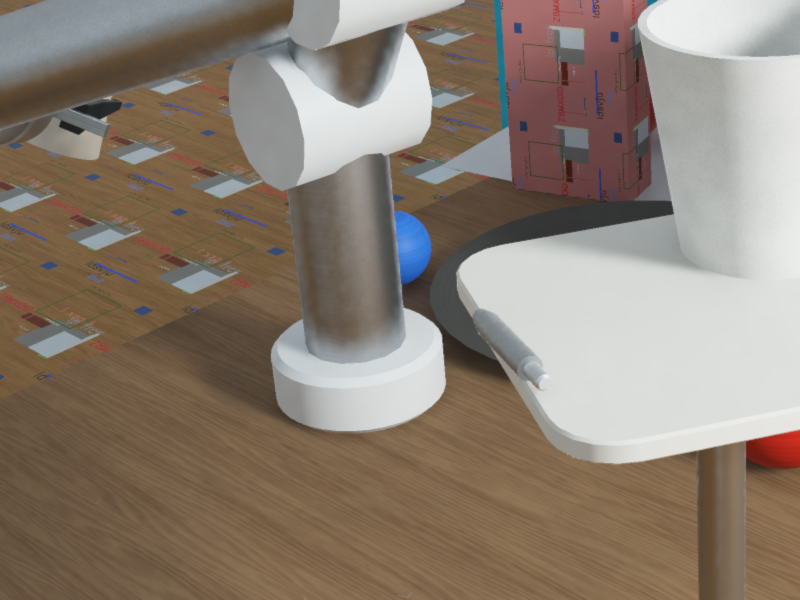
I'm wondering how far the spot at pixel (x=752, y=580) is from the plug @ (x=511, y=348).
=> Around 333 mm.
Pick the nearer of the spot at pixel (x=752, y=580) and the plug @ (x=511, y=348).
=> Looks like the plug @ (x=511, y=348).
what's the real distance the spot at pixel (x=417, y=167) to the spot at pixel (x=363, y=589)
=> It comes to 2567 mm.
How far from the camera would you say the spot at pixel (x=58, y=189) is?
=> 3451 mm from the camera.
At what distance from the camera does the spot at pixel (x=229, y=279) appear?
=> Its depth is about 3019 mm.
what depth is the spot at pixel (x=622, y=64) at
=> Close to 1188 mm.
Check if the spot at pixel (x=417, y=167) is closer to camera than the spot at pixel (x=613, y=70). Yes or no?
=> no
Measure how far the spot at pixel (x=622, y=64) and the spot at pixel (x=229, y=279) are from each other.
=> They're about 1886 mm apart.
